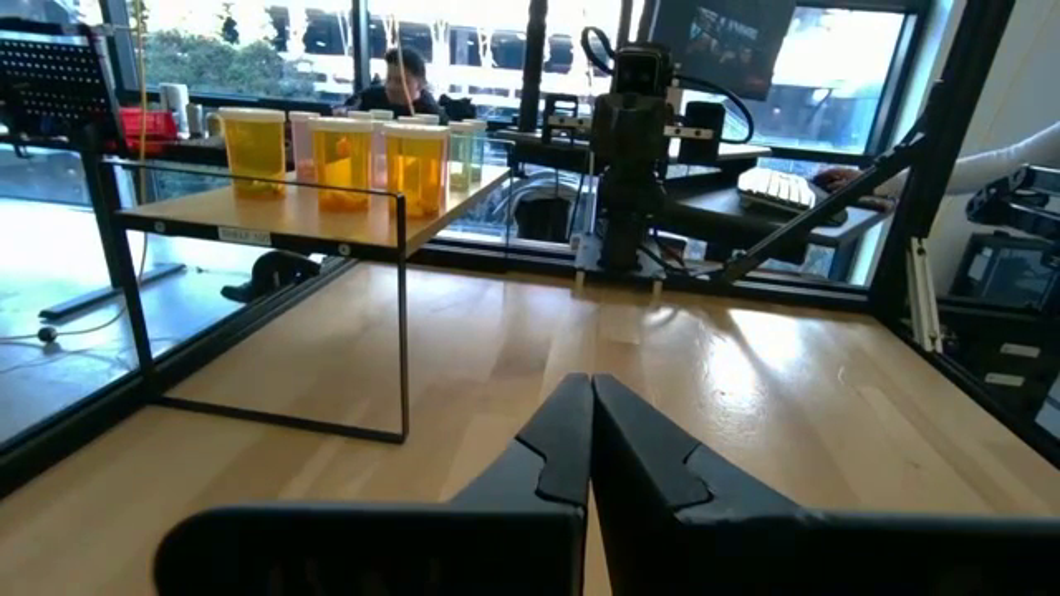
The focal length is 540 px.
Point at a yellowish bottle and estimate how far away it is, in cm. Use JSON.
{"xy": [340, 133], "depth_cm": 38.5}
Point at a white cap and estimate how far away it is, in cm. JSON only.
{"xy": [244, 115], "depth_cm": 39.6}
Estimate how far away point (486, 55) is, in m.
2.806
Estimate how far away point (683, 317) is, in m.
0.659
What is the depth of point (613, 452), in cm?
7.6
